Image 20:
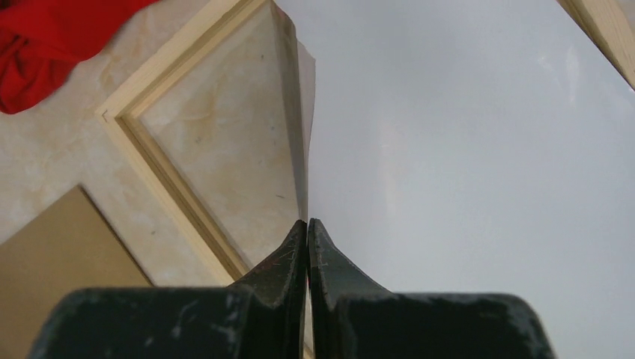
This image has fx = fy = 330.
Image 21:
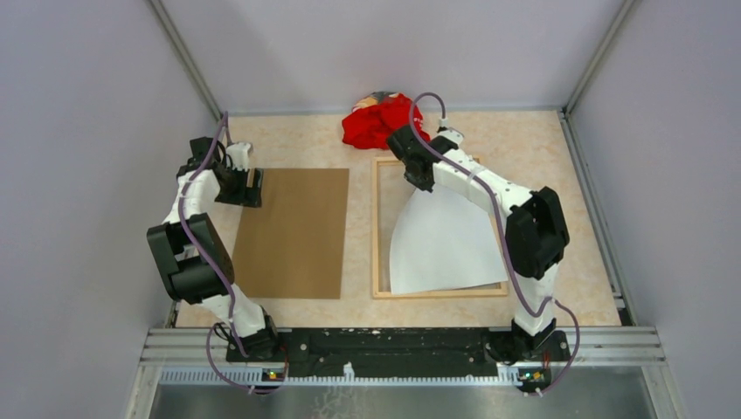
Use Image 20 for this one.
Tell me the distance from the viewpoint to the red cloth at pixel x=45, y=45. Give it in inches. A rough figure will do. 9 inches
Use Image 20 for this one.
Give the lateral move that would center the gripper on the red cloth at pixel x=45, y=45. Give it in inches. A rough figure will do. 8 inches to the left
